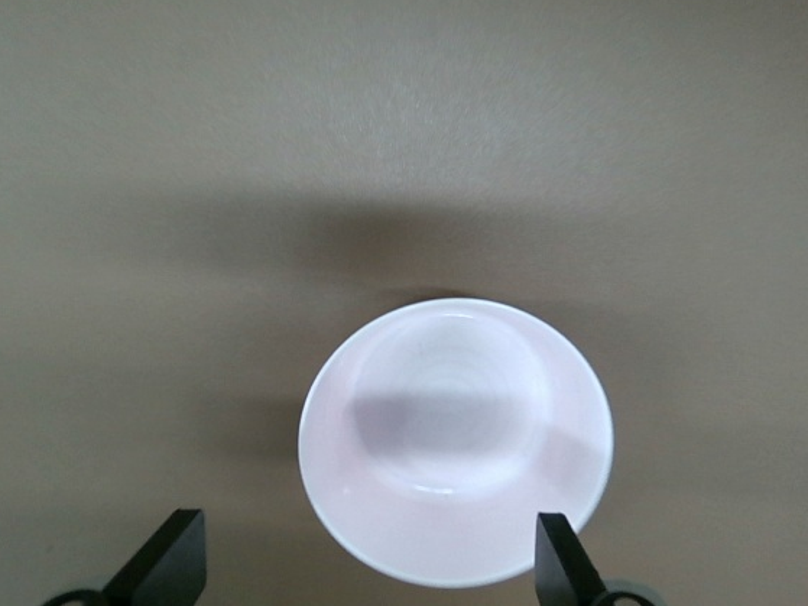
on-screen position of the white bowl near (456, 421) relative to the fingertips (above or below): Above.
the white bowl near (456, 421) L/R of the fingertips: Right.
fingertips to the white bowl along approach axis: 10.6 centimetres.
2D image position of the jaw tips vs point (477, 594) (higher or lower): Higher.
